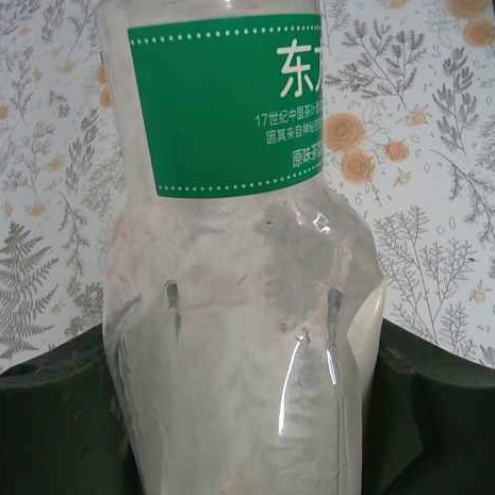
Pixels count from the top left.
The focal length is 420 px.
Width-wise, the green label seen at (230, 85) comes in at 3.0 centimetres.
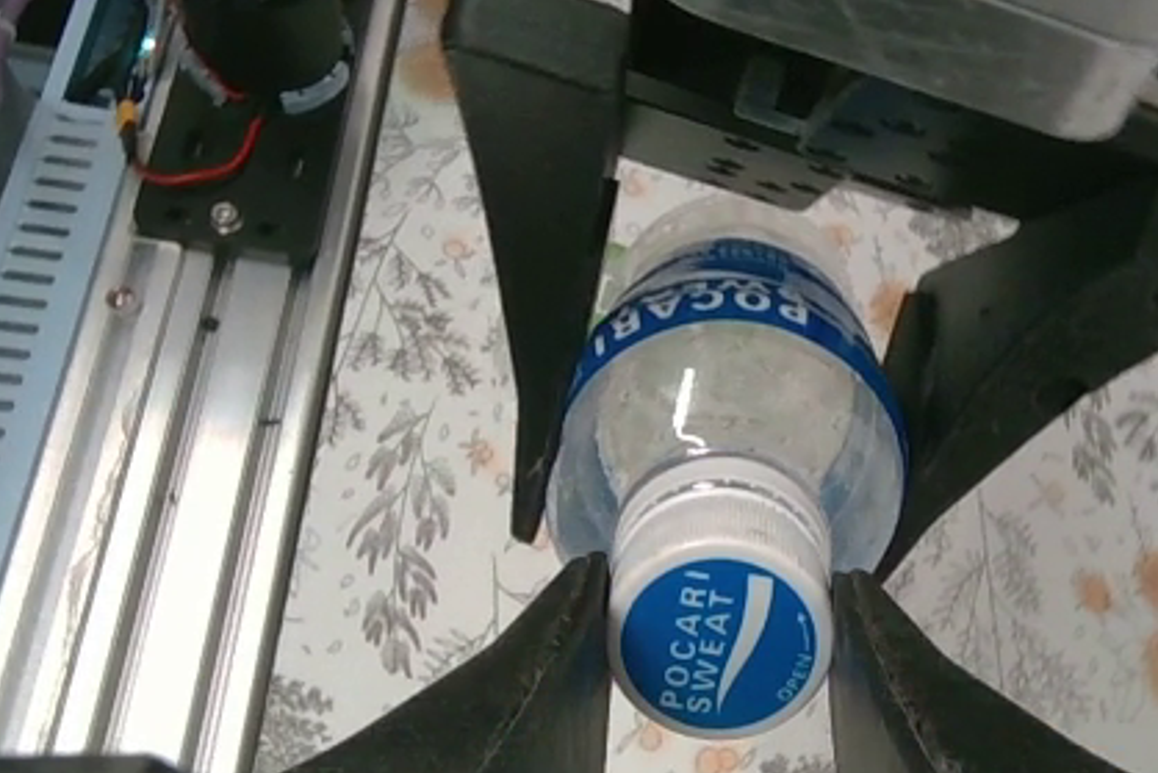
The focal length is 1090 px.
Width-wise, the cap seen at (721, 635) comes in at 2.7 centimetres.
